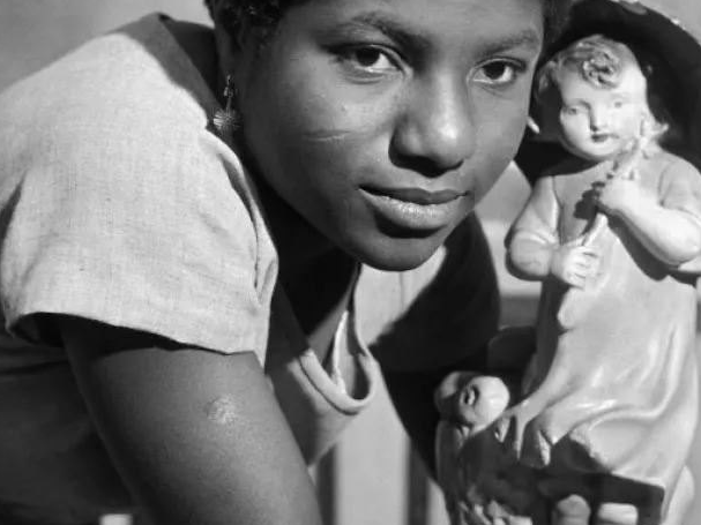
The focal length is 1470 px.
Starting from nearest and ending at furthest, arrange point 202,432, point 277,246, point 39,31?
point 202,432, point 277,246, point 39,31

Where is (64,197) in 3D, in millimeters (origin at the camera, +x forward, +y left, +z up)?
(744, 144, 33)

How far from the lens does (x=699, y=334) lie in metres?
1.81

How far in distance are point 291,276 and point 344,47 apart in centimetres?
21

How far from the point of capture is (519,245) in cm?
87

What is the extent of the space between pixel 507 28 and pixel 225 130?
0.53 ft

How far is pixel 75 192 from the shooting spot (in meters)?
0.74

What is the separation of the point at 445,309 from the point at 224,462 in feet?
1.04

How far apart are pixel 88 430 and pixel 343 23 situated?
303mm

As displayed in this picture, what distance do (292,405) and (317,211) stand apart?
17cm

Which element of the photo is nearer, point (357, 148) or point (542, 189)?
point (357, 148)

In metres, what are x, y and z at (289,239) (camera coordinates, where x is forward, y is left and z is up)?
(0.87, 0.04, 0.01)

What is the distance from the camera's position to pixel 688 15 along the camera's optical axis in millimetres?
1724

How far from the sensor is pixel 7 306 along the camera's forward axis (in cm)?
75

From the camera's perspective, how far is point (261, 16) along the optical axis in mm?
762

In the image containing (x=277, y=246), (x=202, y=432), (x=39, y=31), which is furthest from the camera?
(x=39, y=31)

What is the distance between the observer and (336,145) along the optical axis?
2.44ft

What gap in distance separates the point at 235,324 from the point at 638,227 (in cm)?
25

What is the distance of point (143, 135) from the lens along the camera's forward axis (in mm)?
754

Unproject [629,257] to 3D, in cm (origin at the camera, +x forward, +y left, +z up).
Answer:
(84, -16, 0)

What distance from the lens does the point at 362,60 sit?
2.45 ft

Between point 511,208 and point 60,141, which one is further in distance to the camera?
point 511,208

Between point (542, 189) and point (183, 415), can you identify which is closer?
point (183, 415)
